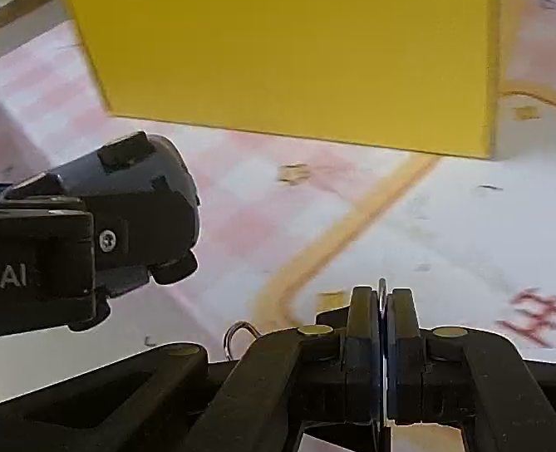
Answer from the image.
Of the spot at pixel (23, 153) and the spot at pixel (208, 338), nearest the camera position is the spot at pixel (208, 338).
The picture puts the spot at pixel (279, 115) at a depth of 32.8 cm.
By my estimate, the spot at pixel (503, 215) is 27.1 cm from the camera.
